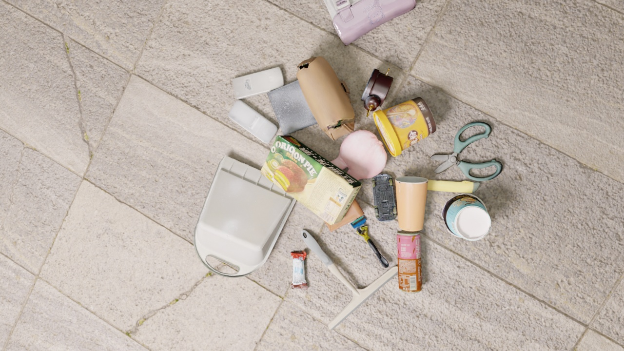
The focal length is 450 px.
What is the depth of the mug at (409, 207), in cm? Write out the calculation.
Edges: (411, 176), (411, 232)
Real size ≈ 13.5 cm
Apparent size = 232 − 176 = 56 px
Distance from the camera = focal length × real size ÷ apparent size = 450 × 13.5 ÷ 56 = 108.5 cm
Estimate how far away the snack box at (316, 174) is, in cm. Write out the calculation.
Edges: (269, 152), (349, 207)
Real size ≈ 23.8 cm
Apparent size = √((349 − 269)² + (207 − 152)²) = 97 px
Distance from the camera = focal length × real size ÷ apparent size = 450 × 23.8 ÷ 97 = 110.4 cm
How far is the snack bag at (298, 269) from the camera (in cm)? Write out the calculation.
Edges: (298, 250), (299, 288)
Real size ≈ 9.8 cm
Apparent size = √((299 − 298)² + (288 − 250)²) = 38 px
Distance from the camera = focal length × real size ÷ apparent size = 450 × 9.8 ÷ 38 = 116.1 cm
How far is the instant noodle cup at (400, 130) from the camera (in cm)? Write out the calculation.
Edges: (380, 135), (431, 112)
Real size ≈ 13.3 cm
Apparent size = √((431 − 380)² + (135 − 112)²) = 56 px
Distance from the camera = focal length × real size ÷ apparent size = 450 × 13.3 ÷ 56 = 106.9 cm
